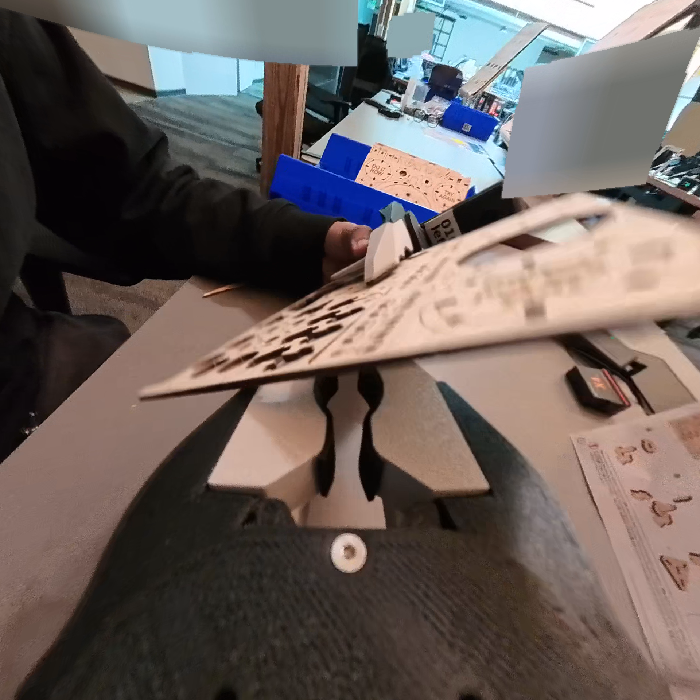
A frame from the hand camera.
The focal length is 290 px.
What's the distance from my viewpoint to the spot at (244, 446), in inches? 3 in
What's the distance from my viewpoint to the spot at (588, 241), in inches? 3 in
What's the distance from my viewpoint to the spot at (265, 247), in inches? 12 in
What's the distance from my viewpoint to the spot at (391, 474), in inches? 3 in
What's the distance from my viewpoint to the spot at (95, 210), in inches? 12 in
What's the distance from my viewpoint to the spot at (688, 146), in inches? 68 in
